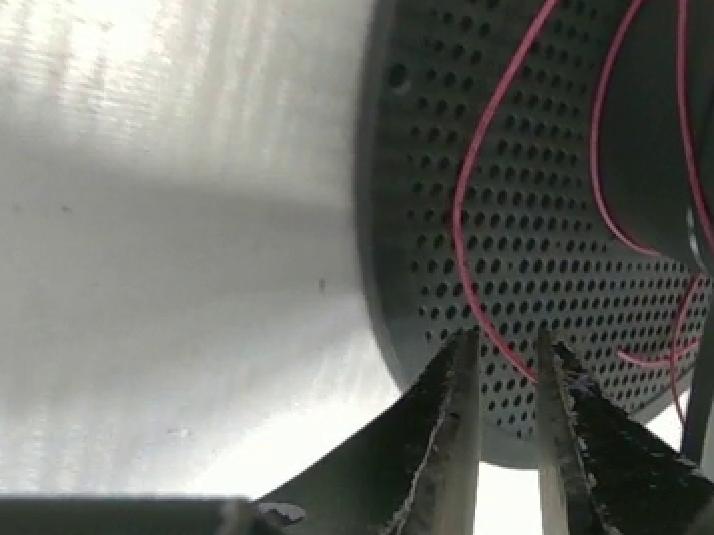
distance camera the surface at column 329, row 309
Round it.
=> ~6 inches
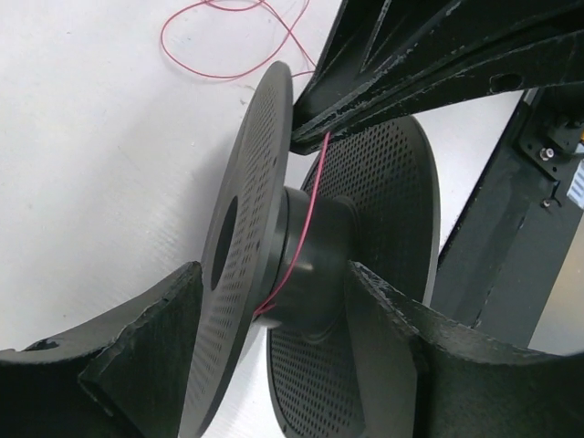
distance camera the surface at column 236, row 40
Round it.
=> ~14 inches
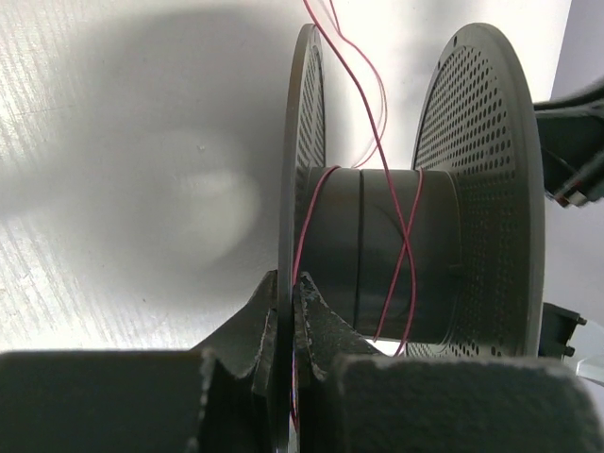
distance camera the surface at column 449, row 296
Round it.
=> ~6 inches
